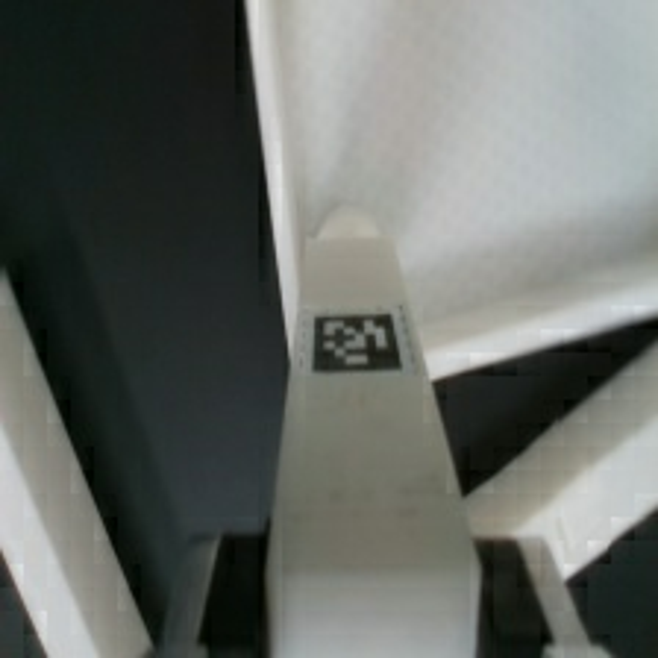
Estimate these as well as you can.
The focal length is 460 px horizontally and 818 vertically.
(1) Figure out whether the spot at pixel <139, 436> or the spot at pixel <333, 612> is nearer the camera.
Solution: The spot at pixel <333, 612>
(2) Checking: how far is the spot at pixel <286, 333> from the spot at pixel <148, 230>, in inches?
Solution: 2.6 in
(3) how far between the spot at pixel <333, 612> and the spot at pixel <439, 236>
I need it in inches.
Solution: 5.8 in
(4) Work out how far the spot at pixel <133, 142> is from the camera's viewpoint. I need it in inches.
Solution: 8.0 in
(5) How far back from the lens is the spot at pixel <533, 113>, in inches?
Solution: 7.5 in
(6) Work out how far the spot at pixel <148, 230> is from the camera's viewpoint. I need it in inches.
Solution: 8.2 in
